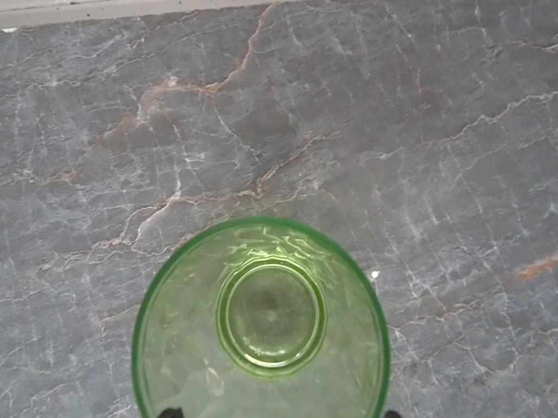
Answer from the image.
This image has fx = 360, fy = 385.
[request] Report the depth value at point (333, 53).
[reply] Around 223 mm.
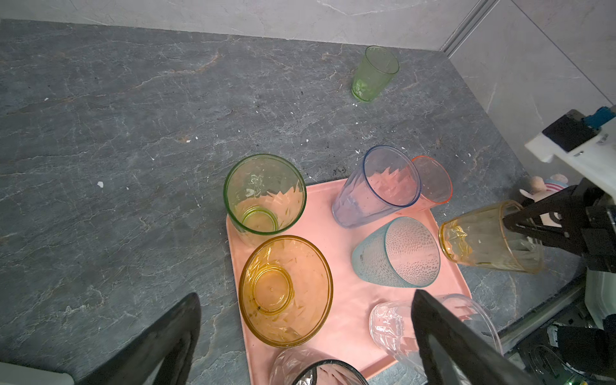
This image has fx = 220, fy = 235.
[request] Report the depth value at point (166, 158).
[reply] Around 349 mm.
